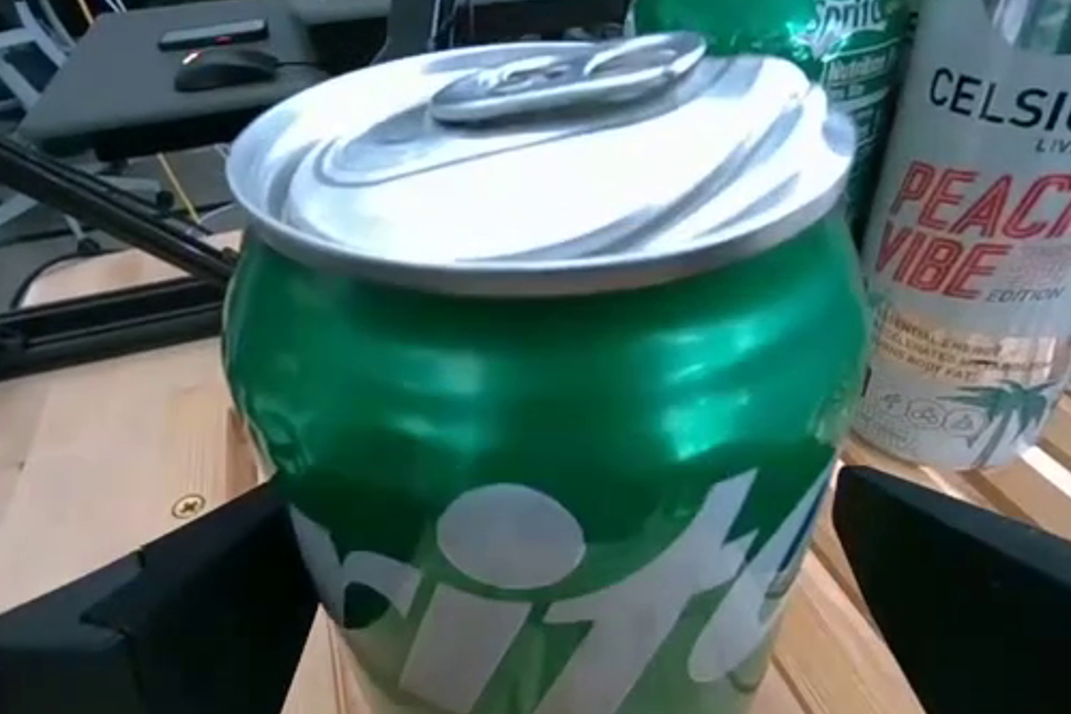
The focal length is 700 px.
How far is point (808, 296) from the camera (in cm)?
7.1
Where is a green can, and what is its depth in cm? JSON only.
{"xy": [546, 335], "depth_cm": 6.3}
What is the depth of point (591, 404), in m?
0.064
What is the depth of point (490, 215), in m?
0.066
